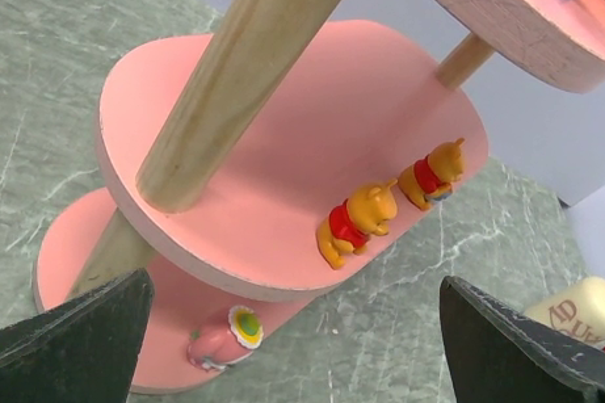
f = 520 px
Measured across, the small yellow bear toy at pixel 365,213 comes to 2.2 cm.
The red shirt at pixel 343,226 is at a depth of 27.0 cm.
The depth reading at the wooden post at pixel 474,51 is 48.4 cm.
